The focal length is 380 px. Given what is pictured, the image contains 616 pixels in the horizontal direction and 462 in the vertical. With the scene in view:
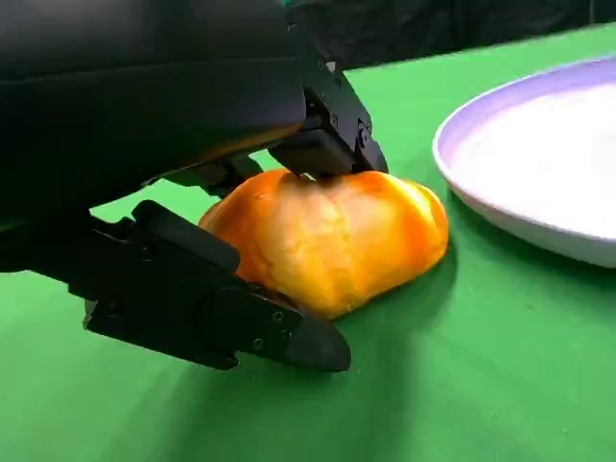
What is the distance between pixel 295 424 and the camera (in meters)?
0.12

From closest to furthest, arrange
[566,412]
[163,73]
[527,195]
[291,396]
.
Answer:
[163,73] < [566,412] < [291,396] < [527,195]

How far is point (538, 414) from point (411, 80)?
0.39 meters

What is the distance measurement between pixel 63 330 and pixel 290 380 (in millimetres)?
139

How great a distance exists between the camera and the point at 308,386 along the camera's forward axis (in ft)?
0.41

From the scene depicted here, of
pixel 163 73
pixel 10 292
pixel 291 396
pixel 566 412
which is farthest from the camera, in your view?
pixel 10 292

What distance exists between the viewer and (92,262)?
3.08 inches

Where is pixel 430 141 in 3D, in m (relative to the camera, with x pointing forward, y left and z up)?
(0.264, -0.082, 0.064)

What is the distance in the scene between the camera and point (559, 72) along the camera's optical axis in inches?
9.09

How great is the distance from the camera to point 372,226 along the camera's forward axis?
12.8 centimetres

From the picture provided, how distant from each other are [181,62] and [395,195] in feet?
0.28

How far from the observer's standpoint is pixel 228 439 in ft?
0.38

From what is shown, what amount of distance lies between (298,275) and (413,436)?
55 mm

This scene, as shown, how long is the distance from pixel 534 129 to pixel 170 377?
227 millimetres

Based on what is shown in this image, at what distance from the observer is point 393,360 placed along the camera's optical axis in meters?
0.12

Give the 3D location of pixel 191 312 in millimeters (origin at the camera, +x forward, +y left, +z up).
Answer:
(89, 29, -19)

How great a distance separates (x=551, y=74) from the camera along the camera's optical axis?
0.756 feet

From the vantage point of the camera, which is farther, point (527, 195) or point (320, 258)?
point (527, 195)

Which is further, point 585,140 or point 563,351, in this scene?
point 585,140

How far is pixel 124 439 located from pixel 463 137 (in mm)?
205

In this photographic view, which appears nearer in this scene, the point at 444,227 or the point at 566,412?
the point at 566,412

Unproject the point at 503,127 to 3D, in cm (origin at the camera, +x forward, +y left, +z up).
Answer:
(21.7, -11.0, 6.1)

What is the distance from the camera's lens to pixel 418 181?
0.22m
